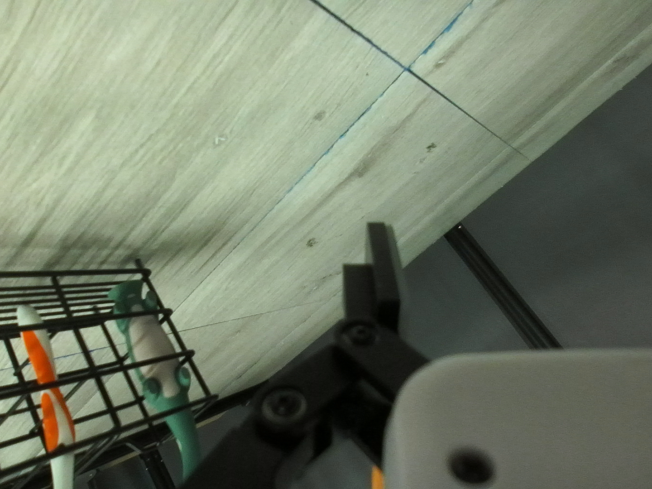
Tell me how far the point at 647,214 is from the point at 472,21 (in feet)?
1.714

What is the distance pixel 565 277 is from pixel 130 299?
2.090 feet

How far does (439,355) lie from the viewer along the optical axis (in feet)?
2.639

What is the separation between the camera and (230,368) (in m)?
0.703

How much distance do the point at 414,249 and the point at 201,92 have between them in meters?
0.564

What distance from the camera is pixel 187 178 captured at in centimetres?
26.3

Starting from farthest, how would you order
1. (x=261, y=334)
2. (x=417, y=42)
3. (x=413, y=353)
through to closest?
(x=261, y=334)
(x=417, y=42)
(x=413, y=353)

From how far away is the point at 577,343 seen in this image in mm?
723

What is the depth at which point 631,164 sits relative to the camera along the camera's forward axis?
670 millimetres

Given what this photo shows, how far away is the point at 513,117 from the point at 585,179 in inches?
11.30

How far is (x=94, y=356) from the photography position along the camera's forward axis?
39.3cm

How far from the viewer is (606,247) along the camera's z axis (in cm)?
69.1

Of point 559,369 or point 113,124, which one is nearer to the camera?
point 559,369

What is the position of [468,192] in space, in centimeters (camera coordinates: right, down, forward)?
(18.5, -6.7, 63.4)

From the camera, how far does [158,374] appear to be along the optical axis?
10.48 inches

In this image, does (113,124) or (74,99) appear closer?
(74,99)

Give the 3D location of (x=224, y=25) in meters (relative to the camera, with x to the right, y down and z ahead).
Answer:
(-0.040, -0.086, 0.193)

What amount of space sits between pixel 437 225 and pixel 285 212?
14.94 inches

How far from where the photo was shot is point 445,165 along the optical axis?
0.487 m

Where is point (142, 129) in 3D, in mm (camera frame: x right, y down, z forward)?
(-80, -50, 215)

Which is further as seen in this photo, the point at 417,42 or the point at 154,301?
the point at 154,301

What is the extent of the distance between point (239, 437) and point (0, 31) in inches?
5.55

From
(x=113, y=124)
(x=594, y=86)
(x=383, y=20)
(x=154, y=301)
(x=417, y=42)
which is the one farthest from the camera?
(x=594, y=86)
